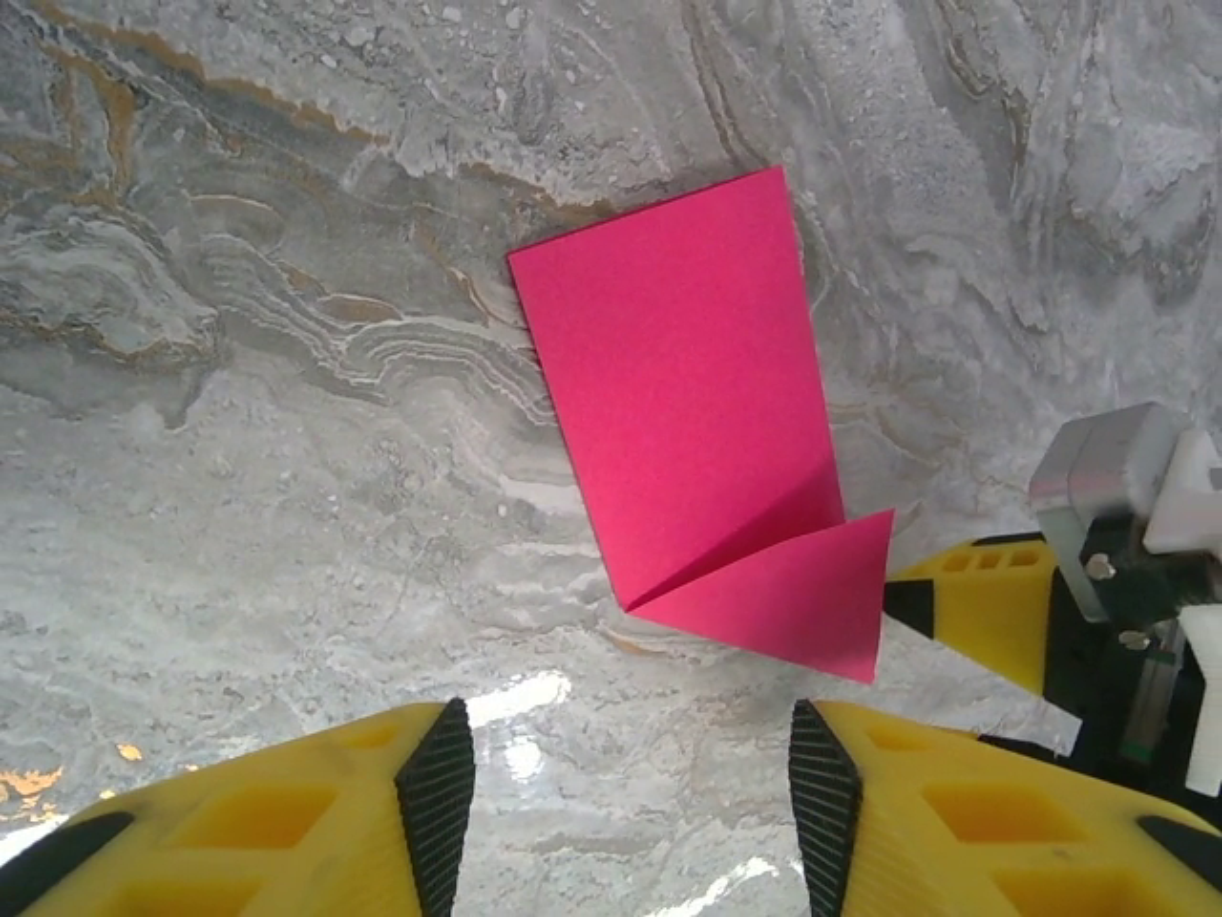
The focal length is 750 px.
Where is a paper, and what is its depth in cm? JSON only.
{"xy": [669, 319], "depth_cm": 20.8}
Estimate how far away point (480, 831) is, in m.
0.189
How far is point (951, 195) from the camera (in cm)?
29.0
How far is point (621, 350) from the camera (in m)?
0.199
